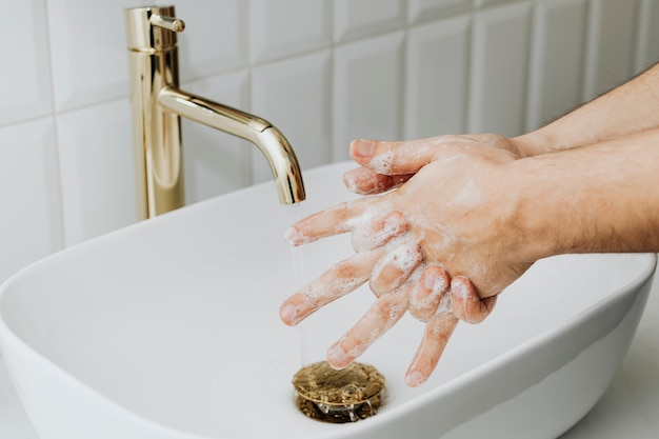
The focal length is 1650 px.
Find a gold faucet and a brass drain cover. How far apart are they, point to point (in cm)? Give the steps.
Gold faucet: pixel (178, 103), depth ≈ 127.4 cm
Brass drain cover: pixel (338, 392), depth ≈ 123.4 cm
Offset in the image plane ≈ 25.1 cm
Depth offset = 127.4 - 123.4 = 4.0 cm
Distance = √(offset in the image plane² + depth offset²) = √(25.1² + 4.0²) = 25.4 cm
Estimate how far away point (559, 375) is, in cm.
114.8
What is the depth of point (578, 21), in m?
1.809
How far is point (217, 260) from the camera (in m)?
1.315
